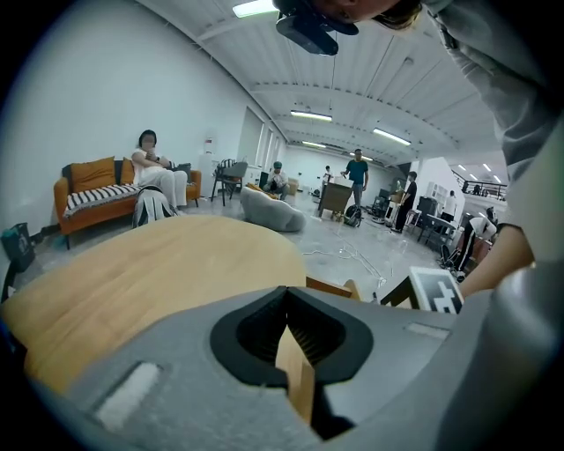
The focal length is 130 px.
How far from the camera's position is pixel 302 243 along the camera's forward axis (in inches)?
58.16

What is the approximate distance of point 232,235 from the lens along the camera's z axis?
0.392 metres

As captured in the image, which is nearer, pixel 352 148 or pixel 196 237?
pixel 196 237

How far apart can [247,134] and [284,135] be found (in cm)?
191.7

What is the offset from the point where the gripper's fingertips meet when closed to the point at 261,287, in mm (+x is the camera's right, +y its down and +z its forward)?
(-50, 70, 123)

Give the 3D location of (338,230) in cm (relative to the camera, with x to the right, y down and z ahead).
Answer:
(94.8, 14.4, 219.6)

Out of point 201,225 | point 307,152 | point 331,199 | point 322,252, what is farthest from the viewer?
point 307,152

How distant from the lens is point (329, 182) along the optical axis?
2580 mm

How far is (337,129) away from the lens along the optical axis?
372.7cm

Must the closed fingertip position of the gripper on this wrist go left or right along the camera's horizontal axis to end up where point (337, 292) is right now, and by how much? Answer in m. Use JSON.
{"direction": "right", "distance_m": 0.154}

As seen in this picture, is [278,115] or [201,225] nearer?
[201,225]

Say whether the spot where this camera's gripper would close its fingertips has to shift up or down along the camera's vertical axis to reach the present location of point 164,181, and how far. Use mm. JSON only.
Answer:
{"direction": "up", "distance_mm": 457}

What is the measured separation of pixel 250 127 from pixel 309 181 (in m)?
2.783

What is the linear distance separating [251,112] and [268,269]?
4.417 meters

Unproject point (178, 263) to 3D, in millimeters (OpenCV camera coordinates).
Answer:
(-216, 86, 226)

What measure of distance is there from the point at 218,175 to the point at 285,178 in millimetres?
1582

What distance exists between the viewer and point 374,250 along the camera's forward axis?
1.672 m

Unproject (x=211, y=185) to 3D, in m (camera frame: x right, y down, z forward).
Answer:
(-1.410, -0.712, 2.354)

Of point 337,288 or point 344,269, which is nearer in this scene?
point 337,288

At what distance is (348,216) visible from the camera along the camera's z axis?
8.876 ft

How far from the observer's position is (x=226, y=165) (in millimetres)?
2030

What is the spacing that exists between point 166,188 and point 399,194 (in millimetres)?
6852

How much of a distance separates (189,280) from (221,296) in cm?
7.0

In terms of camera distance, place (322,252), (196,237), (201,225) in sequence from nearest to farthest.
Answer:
(196,237), (201,225), (322,252)

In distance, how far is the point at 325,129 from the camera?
13.098 feet

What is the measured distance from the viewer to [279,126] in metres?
4.434

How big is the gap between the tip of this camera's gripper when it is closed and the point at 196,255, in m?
0.259
